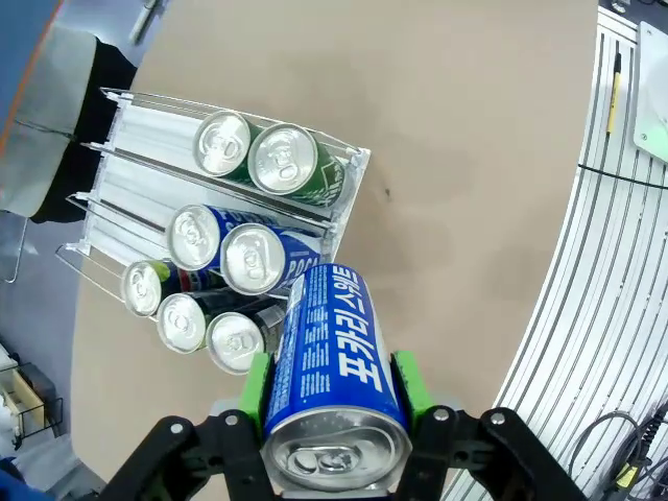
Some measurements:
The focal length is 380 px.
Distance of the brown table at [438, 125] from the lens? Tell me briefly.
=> Roughly 0.369 m.
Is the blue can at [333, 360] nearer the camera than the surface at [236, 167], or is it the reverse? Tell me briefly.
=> Going with the blue can at [333, 360].
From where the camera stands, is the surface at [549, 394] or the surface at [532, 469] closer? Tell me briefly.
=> Should be the surface at [532, 469].
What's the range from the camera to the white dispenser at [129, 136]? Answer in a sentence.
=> It's roughly 0.454 m from the lens.
